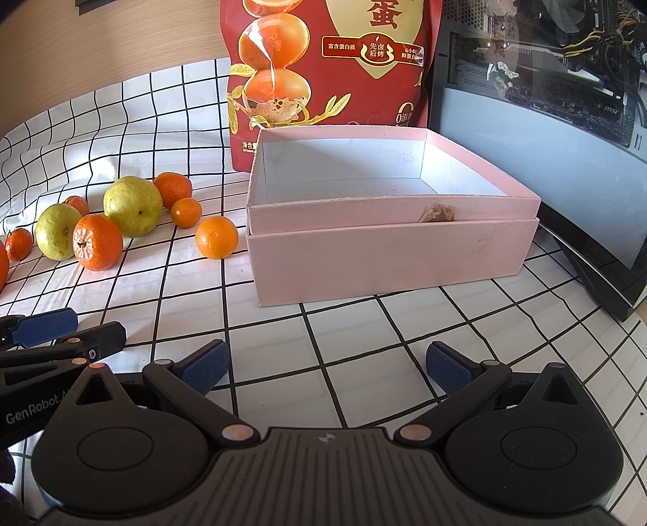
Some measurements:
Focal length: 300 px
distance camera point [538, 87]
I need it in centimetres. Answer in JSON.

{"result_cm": 22.2}

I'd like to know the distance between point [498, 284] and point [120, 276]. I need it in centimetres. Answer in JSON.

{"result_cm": 30.0}

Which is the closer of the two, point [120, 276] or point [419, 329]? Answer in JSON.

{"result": "point [419, 329]"}

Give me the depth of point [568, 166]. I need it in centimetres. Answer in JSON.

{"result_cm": 18.9}

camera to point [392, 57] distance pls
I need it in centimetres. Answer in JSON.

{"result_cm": 26.9}

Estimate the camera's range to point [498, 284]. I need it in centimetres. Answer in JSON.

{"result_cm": 20.1}

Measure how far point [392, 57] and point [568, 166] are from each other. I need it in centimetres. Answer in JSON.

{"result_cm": 21.8}

